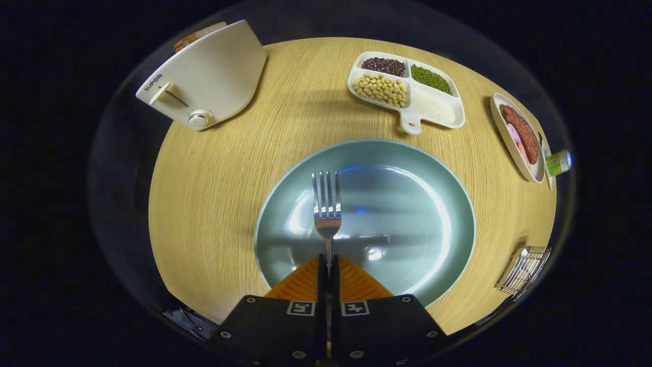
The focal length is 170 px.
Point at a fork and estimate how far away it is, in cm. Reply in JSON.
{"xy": [327, 213], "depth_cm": 14.4}
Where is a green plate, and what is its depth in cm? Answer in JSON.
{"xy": [406, 235], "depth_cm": 14.4}
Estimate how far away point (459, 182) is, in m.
0.119
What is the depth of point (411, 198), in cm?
14.7
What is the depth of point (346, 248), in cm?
15.0
